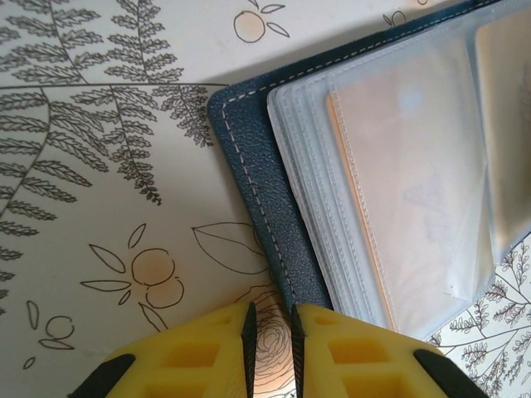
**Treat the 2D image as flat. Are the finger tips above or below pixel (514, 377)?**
above

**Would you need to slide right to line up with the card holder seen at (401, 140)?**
yes

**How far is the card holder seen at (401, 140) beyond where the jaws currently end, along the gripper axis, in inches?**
1.0 inches

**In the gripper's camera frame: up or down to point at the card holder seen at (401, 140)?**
up

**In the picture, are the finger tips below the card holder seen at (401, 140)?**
yes

